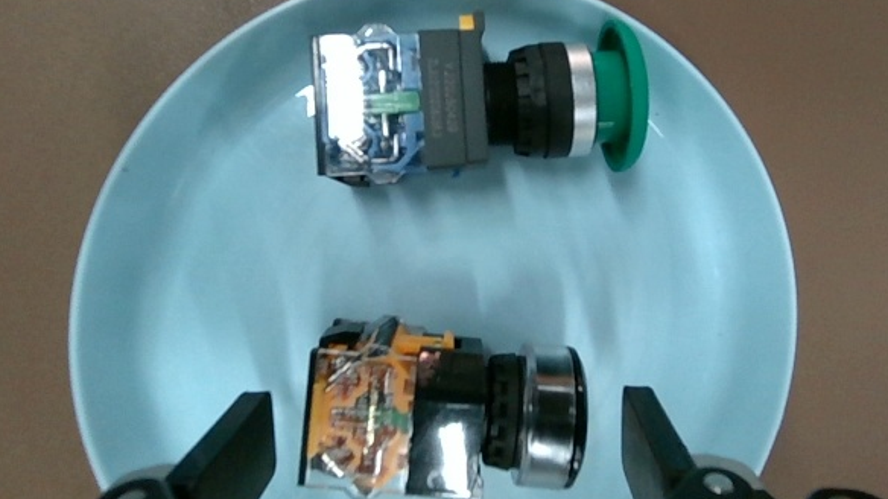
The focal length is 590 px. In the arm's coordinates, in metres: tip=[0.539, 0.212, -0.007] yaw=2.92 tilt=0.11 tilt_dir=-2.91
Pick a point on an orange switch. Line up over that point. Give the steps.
Orange switch: pixel (438, 417)
Going straight down, the gripper lands at: (451, 401)
Offset right in the picture ≈ -0.003 m
Offset up in the picture ≈ 0.006 m (measured parallel to the ground, though from here the point appears below the landing spot)
Picture right, in the arm's axes = (cos(yaw), sin(yaw)) = (cos(2.92), sin(2.92)) = (-0.976, 0.220)
Picture up, in the arm's axes = (-sin(yaw), cos(yaw)) = (-0.220, -0.976)
Move = offset right * picture right + offset up * picture up = -0.003 * (-0.976, 0.220) + 0.006 * (-0.220, -0.976) = (0.002, -0.007) m
Target = tip + move = (0.539, 0.212) + (0.002, -0.007) = (0.541, 0.205) m
Distance to move = sqrt(0.002^2 + (-0.007)^2) = 0.007 m
Lined up before the move (within 0.02 m)? 0.007 < 0.02, so yes
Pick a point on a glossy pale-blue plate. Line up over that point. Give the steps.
Glossy pale-blue plate: pixel (180, 203)
Going straight down, the gripper lands at: (451, 401)
Offset right in the picture ≈ -0.070 m
Offset up in the picture ≈ 0.058 m
Picture right, in the arm's axes = (cos(yaw), sin(yaw)) = (cos(2.92), sin(2.92)) = (-0.976, 0.220)
Picture up, in the arm's axes = (-sin(yaw), cos(yaw)) = (-0.220, -0.976)
Move = offset right * picture right + offset up * picture up = -0.070 * (-0.976, 0.220) + 0.058 * (-0.220, -0.976) = (0.056, -0.072) m
Target = tip + move = (0.539, 0.212) + (0.056, -0.072) = (0.595, 0.140) m
Distance to move = sqrt(0.056^2 + (-0.072)^2) = 0.091 m
Lined up before the move (within 0.02 m)? 0.091 >= 0.02, so no
